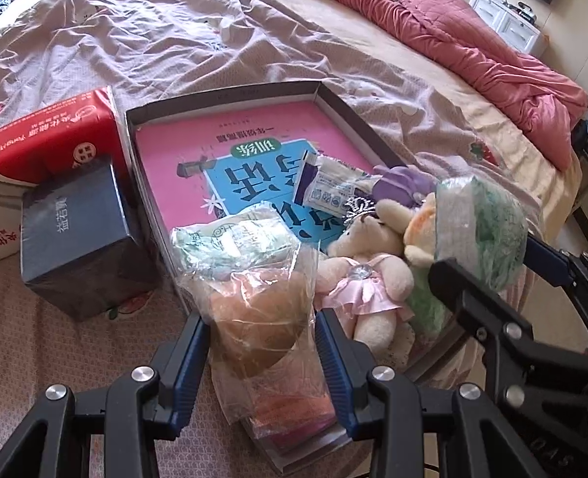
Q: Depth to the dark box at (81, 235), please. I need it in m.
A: Roughly 0.133 meters from the viewpoint.
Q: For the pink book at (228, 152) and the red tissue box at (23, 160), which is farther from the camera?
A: The pink book, I'd say.
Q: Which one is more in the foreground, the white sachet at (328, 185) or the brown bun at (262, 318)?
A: Pretty sure it's the brown bun.
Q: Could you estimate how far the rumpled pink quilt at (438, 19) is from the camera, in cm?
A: 58.9 centimeters or so.
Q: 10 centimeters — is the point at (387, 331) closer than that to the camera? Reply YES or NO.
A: NO
